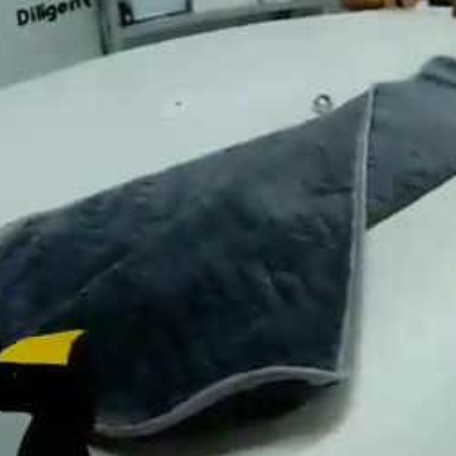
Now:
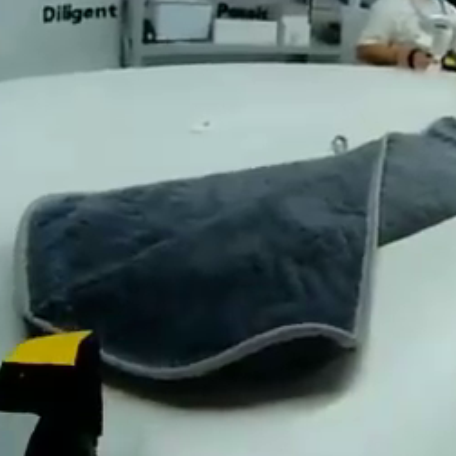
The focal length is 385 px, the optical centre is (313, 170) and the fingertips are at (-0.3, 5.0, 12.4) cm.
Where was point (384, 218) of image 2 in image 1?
[372, 191]
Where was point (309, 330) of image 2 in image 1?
[277, 374]
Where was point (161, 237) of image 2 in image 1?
[120, 255]
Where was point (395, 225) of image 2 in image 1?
[385, 198]
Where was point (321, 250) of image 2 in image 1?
[297, 245]
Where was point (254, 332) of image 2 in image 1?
[222, 369]
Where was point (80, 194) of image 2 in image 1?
[41, 214]
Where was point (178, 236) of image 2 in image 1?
[135, 251]
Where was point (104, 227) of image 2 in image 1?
[64, 250]
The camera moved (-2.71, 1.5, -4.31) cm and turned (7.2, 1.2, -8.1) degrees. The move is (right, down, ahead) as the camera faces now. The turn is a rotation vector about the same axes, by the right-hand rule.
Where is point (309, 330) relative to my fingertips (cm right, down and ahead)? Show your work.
Match in image 1: (277, 374)
Lens distortion: too large to triangulate
Depth ≈ 15.8 cm
Right of the camera ≈ -0.2 cm
Down from the camera ≈ 7.0 cm
Offset = (right, down, depth) - fingertips = (-0.2, 7.0, 15.8) - (-0.3, 5.0, 12.4) = (0.1, 2.0, 3.4) cm
If I closed now, would that point be between the fingertips? no
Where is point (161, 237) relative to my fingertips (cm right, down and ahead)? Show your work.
Match in image 1: (120, 255)
Lens distortion: too large to triangulate
Depth ≈ 24.8 cm
Right of the camera ≈ -10.5 cm
Down from the camera ≈ 4.7 cm
Offset = (right, down, depth) - fingertips = (-10.5, 4.7, 24.8) - (-0.3, 5.0, 12.4) = (-10.2, -0.3, 12.4) cm
If I closed now, would that point be between the fingertips? no
